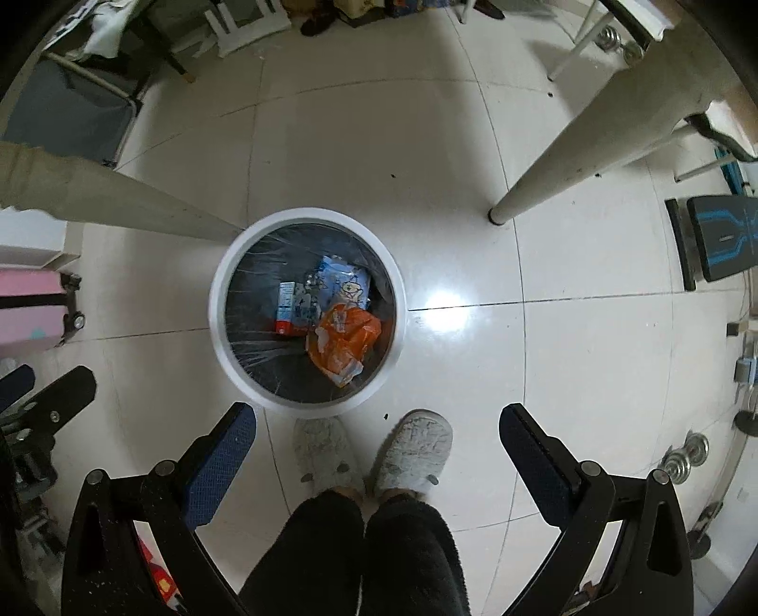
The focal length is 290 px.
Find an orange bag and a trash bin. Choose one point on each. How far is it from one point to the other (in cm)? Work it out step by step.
Orange bag: pixel (346, 332), depth ≈ 38.5 cm
Trash bin: pixel (272, 368), depth ≈ 40.2 cm
Gap across the image ≈ 12.3 cm
Depth gap = 40.2 − 38.5 = 1.7 cm
Total distance = √(gap across the image² + depth gap²) = √(12.3² + 1.7²) = 12.4 cm
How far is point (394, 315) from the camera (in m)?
0.320
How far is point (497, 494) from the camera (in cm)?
61.0
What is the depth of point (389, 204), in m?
0.580
